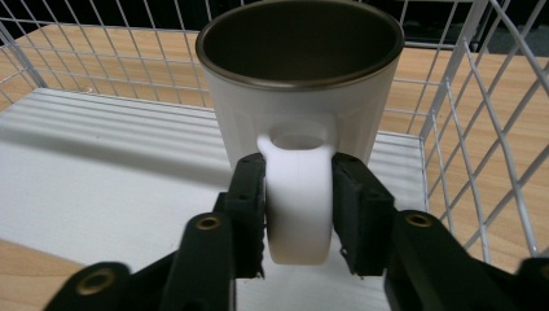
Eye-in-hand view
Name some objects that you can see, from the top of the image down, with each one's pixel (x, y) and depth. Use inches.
white wire basket: [464, 139]; 5.6 in
white board: [86, 179]; 8.3 in

